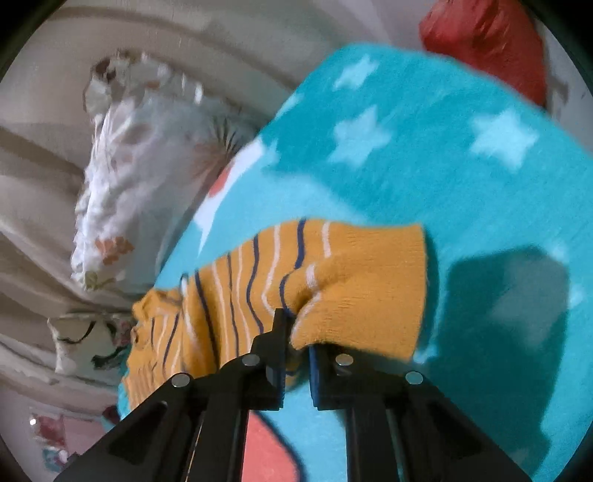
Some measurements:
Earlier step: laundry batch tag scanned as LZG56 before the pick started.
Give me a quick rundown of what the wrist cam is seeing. The gripper is holding a striped knit garment, possibly a sock or sleeve, over a star-patterned fabric surface. A floral pillow sits off to the left against draped beige fabric, and something red and shiny is at the top right.
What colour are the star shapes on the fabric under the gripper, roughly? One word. White
Looking at this photo, what's the depth of the blanket near column 426, row 156? Approximately 4.0 in
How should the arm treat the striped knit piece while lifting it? Grip gently, lift slowly, avoid snagging the knit.
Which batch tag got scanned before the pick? LZG56
